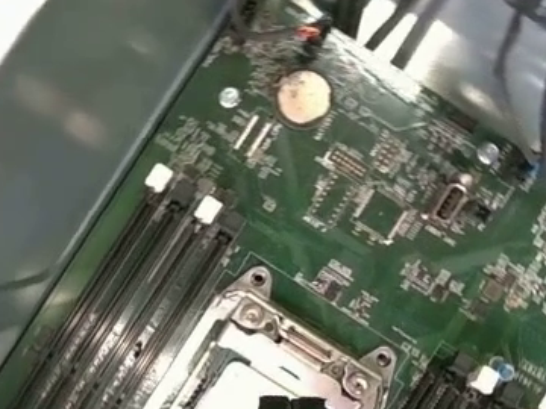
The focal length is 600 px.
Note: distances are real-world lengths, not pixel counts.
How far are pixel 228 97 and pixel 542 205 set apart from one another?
0.127 metres

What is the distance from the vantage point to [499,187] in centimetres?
23.2

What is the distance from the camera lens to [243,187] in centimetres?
22.8

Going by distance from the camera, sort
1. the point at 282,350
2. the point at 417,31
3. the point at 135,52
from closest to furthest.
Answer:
the point at 135,52 → the point at 282,350 → the point at 417,31

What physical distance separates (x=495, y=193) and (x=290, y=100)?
8.6 centimetres

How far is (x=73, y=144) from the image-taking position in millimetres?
160

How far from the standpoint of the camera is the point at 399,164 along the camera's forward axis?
0.757 ft

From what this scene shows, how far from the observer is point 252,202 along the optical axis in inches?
8.97

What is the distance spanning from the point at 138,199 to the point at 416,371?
0.123m

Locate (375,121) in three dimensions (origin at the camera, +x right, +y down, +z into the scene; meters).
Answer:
(0.039, -0.032, 0.231)

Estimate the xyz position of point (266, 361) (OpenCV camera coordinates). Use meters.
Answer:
(-0.003, 0.057, 0.219)

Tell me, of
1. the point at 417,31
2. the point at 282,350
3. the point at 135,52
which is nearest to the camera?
the point at 135,52

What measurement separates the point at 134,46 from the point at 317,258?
108 millimetres

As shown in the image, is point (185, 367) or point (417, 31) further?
point (417, 31)

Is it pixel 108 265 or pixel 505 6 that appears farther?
pixel 505 6

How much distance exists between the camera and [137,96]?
0.617 ft

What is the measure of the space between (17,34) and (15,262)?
11.0 cm

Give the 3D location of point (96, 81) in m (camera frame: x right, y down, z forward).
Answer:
(-0.044, -0.031, 0.148)

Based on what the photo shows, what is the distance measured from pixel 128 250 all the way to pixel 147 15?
98 mm

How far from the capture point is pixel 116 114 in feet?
0.586

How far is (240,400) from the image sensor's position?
218mm

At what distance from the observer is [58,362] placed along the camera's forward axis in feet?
0.730

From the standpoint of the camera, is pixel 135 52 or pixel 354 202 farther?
pixel 354 202
